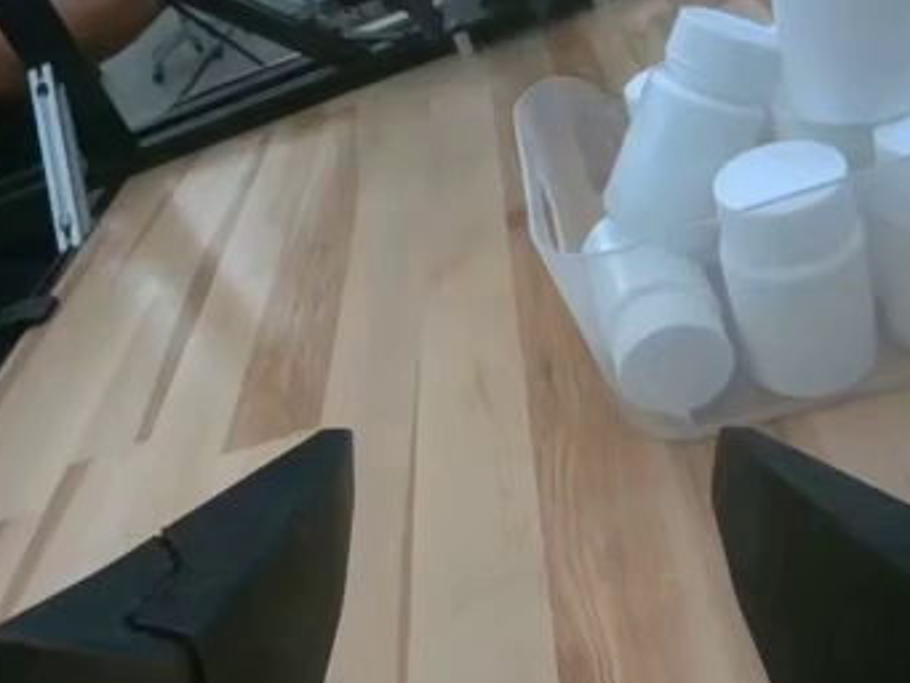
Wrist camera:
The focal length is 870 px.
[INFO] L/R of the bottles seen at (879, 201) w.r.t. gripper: Right
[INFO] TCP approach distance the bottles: 5.3 inches
